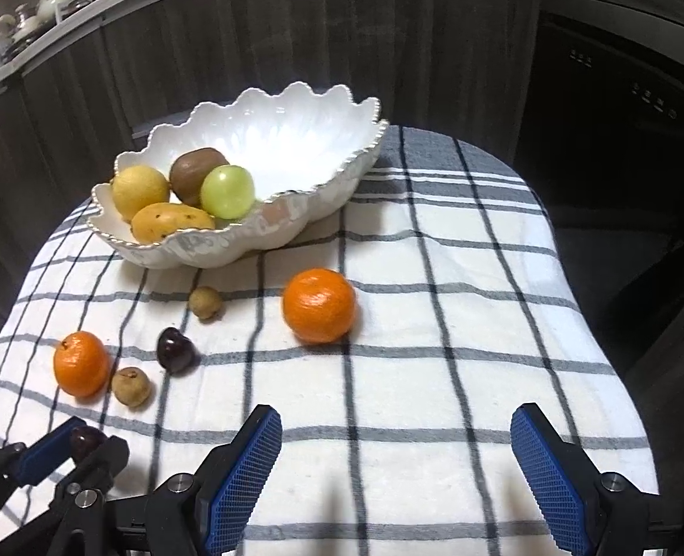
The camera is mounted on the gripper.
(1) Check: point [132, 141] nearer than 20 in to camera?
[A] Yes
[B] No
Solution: [B]
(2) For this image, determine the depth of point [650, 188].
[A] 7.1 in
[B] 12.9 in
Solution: [B]
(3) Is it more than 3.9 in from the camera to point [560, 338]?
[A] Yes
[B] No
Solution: [A]
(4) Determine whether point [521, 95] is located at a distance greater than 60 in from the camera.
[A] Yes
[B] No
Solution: [B]
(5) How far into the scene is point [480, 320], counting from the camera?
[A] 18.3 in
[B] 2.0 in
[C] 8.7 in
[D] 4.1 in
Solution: [C]
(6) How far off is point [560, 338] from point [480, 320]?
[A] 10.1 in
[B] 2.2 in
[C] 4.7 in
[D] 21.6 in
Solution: [B]
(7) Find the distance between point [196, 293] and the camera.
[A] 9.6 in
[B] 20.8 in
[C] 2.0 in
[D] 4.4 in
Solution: [A]
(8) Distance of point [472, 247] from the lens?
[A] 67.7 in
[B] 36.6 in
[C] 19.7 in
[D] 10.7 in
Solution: [D]
